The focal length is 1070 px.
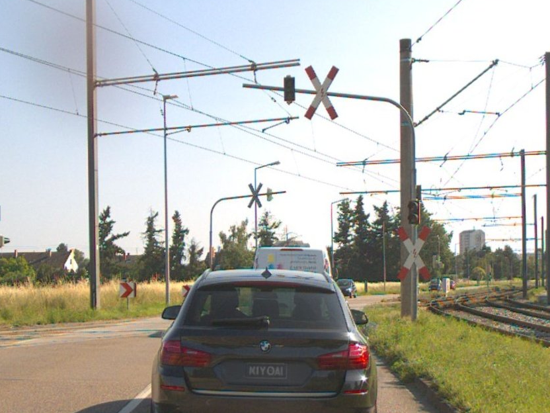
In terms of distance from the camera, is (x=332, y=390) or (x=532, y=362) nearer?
(x=332, y=390)

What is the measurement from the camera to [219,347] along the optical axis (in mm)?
7788

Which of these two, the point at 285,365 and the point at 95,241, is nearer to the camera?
the point at 285,365

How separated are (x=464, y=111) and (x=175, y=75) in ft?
32.3

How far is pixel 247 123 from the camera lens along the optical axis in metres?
33.4

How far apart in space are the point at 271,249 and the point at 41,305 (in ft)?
42.4

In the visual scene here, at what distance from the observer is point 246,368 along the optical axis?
25.9 ft

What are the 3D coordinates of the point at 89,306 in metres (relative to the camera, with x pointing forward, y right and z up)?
(36.94, -6.45, -3.30)

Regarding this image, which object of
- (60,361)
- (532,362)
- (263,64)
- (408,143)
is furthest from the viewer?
(263,64)

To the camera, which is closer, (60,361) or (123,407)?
(123,407)

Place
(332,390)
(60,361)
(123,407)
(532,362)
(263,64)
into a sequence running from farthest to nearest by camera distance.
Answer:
(263,64) → (60,361) → (532,362) → (123,407) → (332,390)

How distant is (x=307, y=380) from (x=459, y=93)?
22.8 m

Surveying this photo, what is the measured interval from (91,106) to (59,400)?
24.7 m

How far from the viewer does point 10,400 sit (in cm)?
1179

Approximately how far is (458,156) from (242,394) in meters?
50.2

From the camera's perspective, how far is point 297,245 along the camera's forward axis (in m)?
24.3

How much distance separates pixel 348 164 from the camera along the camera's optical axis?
2294 inches

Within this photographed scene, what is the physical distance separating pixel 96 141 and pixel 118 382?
22815mm

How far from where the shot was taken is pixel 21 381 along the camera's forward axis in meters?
13.7

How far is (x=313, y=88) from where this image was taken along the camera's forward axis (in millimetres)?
25771

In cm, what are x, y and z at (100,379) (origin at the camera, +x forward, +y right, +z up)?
(1416, -234, -220)

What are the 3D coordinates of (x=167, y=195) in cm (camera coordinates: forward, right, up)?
(4585, -461, 44)

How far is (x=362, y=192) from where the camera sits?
58069 millimetres
